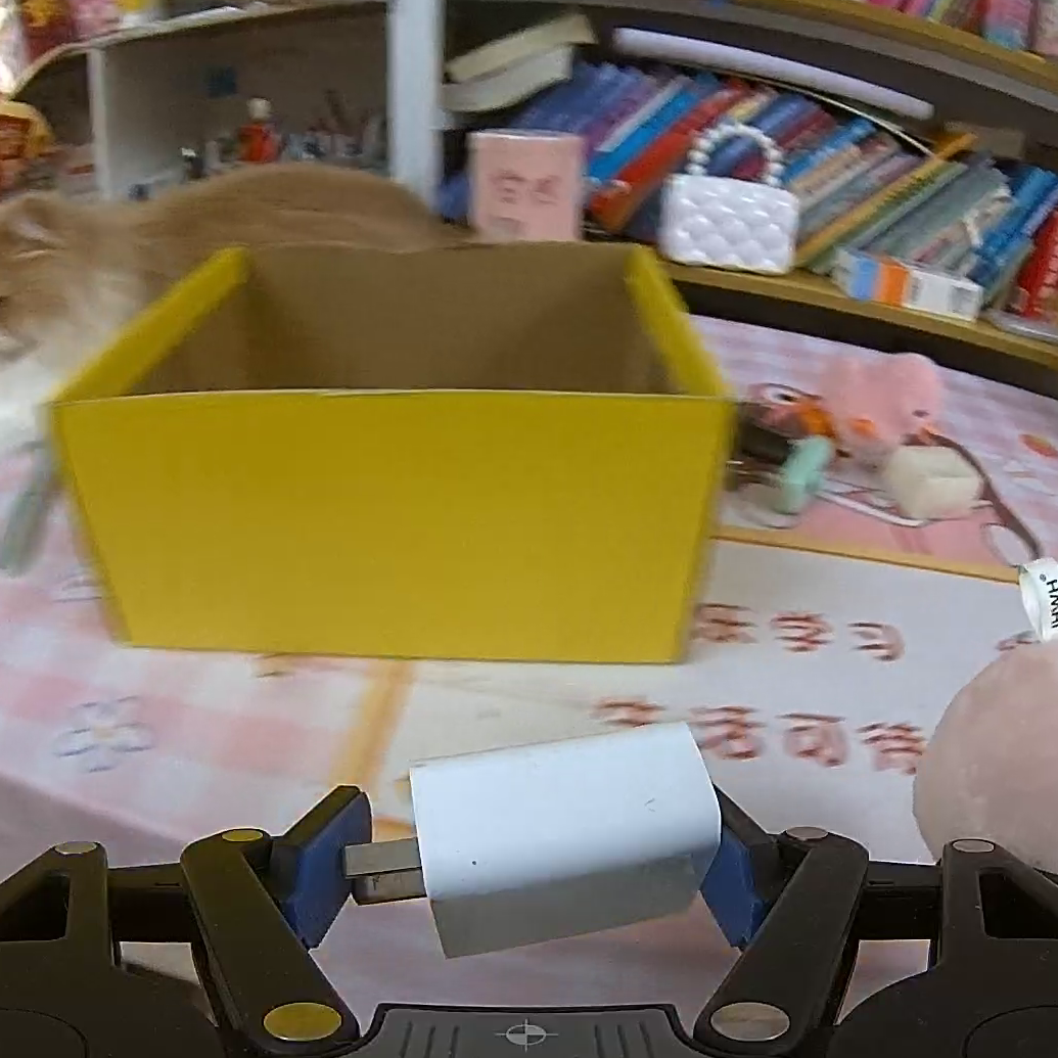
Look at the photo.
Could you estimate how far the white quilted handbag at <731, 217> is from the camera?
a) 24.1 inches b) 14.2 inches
a
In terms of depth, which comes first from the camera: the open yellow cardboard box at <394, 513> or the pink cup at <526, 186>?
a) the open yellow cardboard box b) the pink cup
a
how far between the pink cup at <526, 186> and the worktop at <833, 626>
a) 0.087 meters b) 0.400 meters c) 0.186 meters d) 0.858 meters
b
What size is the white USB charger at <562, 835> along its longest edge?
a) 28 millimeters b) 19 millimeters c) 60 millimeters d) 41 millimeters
c
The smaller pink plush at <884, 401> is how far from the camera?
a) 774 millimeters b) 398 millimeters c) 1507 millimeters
b
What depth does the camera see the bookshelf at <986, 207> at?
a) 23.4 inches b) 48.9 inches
a
